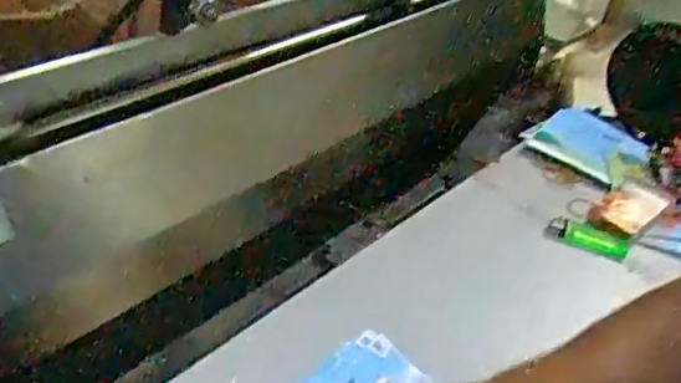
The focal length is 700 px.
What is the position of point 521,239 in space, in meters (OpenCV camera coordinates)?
(0.191, 0.051, 0.738)

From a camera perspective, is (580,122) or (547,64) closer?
(580,122)

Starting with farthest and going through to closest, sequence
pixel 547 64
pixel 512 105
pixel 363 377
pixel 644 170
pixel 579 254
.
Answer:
pixel 512 105, pixel 547 64, pixel 644 170, pixel 579 254, pixel 363 377

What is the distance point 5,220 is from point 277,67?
0.307 metres

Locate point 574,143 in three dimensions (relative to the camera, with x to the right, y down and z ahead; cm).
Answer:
(29.4, -6.0, 87.8)

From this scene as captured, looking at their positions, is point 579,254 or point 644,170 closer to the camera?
point 579,254

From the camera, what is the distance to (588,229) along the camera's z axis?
755 millimetres

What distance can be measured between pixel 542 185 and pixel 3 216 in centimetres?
57.8

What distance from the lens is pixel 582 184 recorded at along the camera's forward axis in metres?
0.839

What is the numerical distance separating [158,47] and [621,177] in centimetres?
57.2

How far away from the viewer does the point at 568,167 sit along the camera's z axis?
856 mm

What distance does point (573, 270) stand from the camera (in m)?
0.724

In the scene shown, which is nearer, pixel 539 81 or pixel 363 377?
pixel 363 377

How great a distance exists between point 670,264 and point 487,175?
8.72 inches

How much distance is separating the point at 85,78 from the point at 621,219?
567mm

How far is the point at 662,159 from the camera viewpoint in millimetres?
848

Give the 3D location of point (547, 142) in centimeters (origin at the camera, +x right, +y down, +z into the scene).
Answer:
(26.2, -6.2, 88.4)

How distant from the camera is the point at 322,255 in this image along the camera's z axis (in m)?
0.924

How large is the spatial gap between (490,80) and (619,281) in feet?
3.247

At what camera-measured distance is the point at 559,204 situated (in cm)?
81.5

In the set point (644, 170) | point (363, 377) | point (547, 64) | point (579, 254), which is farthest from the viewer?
point (547, 64)

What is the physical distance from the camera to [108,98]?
0.598 m

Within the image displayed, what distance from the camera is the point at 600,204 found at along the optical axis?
77.3cm
